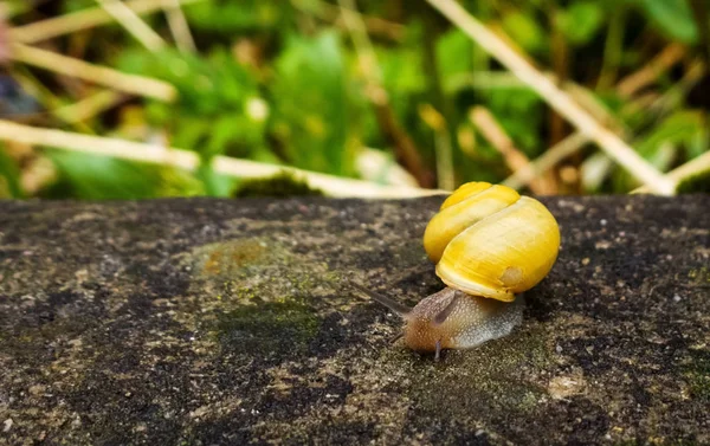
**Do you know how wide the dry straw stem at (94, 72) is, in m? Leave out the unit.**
0.005

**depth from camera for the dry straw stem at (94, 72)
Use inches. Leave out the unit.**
11.4

